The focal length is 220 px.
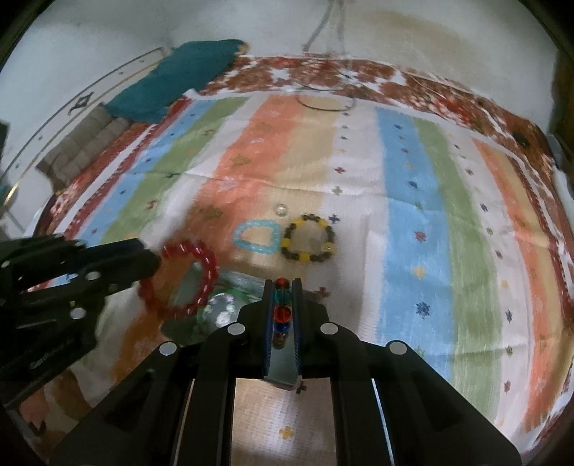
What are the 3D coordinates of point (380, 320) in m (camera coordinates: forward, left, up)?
(0.231, -0.112, -0.102)

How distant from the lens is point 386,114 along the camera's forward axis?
510mm

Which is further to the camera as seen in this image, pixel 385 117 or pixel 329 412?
pixel 385 117

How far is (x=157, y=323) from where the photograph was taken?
0.235m

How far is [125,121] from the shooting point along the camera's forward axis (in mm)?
589

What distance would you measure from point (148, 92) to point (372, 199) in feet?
2.774

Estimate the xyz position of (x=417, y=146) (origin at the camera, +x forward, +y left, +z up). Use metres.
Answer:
(0.424, -0.309, 0.208)

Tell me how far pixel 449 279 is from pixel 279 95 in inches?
25.48

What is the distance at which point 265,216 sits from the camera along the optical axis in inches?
13.11

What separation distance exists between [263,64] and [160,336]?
99.7cm

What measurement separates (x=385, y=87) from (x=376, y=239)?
0.659 metres

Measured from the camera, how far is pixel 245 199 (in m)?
0.354

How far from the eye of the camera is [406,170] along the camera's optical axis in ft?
1.230

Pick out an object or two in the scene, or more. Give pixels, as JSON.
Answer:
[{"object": "translucent red bead bracelet", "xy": [187, 280]}]

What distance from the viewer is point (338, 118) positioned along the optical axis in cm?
49.1

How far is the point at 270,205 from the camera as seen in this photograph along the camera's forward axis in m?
0.345

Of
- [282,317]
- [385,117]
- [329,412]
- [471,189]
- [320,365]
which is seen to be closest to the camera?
[320,365]

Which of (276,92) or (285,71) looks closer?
(276,92)
